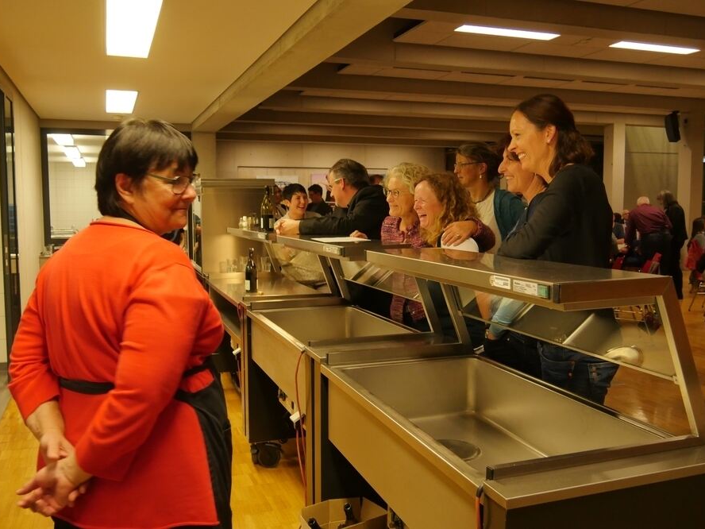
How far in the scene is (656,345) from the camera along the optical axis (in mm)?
1353

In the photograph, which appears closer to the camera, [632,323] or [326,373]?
[632,323]

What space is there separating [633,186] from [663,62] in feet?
25.9

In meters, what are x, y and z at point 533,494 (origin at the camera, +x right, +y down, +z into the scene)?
(0.33, 0.42, 1.14)

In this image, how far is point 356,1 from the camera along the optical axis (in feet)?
10.3

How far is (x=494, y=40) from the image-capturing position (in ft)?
19.2

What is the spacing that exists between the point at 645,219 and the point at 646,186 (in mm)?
6451

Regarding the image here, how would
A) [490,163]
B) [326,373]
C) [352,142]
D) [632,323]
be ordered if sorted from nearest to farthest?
[632,323], [326,373], [490,163], [352,142]

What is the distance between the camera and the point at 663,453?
131 centimetres

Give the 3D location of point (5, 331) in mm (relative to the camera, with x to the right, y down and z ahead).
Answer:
(-2687, 520, 4815)

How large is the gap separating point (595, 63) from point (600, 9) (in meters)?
1.80

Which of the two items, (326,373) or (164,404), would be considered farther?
(326,373)

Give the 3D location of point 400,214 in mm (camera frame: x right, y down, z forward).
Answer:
(230, -238, 2990)

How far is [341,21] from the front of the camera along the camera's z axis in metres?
3.46

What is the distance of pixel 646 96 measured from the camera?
29.9 ft

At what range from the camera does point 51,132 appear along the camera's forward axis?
7734mm

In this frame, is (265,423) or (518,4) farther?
(518,4)

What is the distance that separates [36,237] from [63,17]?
3910 mm

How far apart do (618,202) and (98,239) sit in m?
11.4

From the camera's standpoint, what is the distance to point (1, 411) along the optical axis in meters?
4.40

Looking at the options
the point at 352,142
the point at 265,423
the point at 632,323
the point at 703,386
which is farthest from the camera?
the point at 352,142

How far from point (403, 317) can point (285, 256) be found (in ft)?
6.42

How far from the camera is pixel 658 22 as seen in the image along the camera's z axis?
17.9 ft
